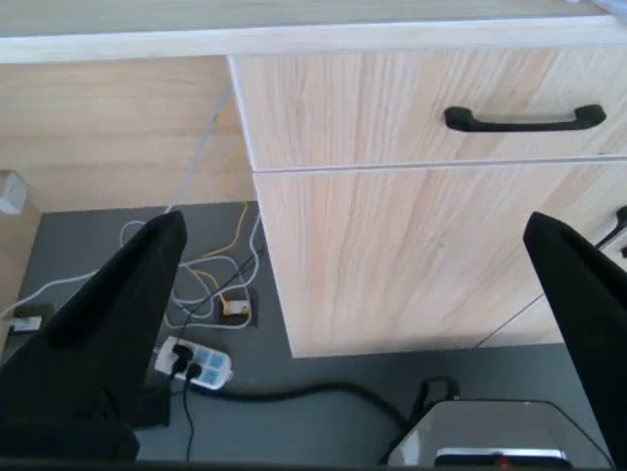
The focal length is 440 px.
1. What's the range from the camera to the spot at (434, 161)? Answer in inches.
15.7 inches.
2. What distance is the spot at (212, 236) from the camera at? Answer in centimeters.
115.7 centimeters.
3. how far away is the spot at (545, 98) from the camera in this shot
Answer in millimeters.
338 millimeters.
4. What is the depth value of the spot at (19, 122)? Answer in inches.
36.9 inches.
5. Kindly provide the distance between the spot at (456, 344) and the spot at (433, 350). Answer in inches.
2.5 inches.
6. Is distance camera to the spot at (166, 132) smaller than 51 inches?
Yes.
